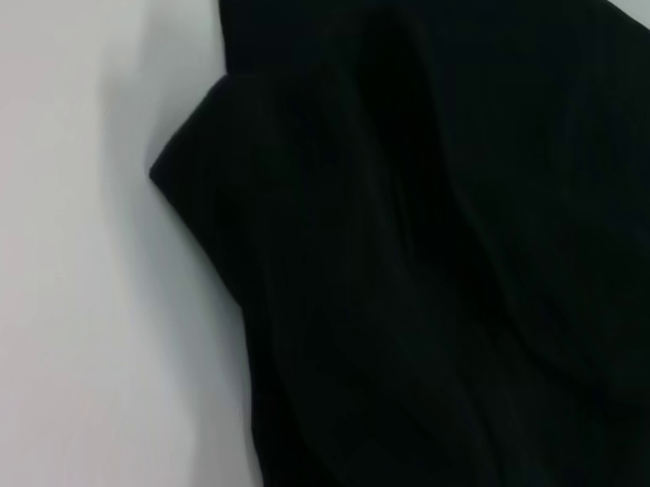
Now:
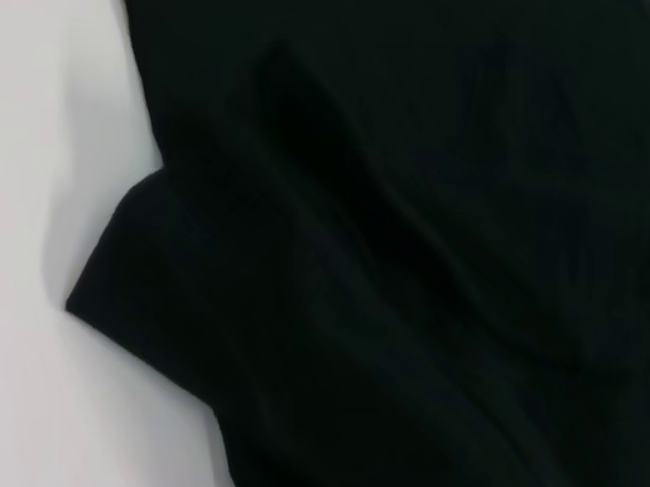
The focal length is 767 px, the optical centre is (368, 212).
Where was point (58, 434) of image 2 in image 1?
[109, 369]
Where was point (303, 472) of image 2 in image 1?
[336, 453]
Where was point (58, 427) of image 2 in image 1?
[110, 362]
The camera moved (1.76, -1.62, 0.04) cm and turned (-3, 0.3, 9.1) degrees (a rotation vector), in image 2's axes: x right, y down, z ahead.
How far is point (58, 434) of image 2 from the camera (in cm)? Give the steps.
Same point in image 1: (109, 369)
Lens distortion: small
With the camera's turn undone = (109, 369) rotated by (3, -0.3, -9.1) degrees = (132, 367)
Disparity in x = 132 - 58 = 74 px
Pixels from centre = 132 - 368 = -236 px
Depth = (focal length * move right - pixels from centre * move ahead) / disparity = (767 * 1.76 - (-236) * 0.04) / 74 = (1349.92 - (-9.44)) / 74 = 1359.36 / 74 = 18.4 cm
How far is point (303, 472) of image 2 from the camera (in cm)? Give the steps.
Same point in image 1: (336, 453)
Lens distortion: small
With the camera's turn undone = (336, 453) rotated by (3, -0.3, -9.1) degrees = (367, 412)
Disparity in x = 367 - 303 = 64 px
Pixels from centre = 367 - 368 = -1 px
Depth = (focal length * move right - pixels from centre * move ahead) / disparity = (767 * 1.76 - (-1) * 0.04) / 64 = (1349.92 - (-0.04)) / 64 = 1349.96 / 64 = 21.1 cm
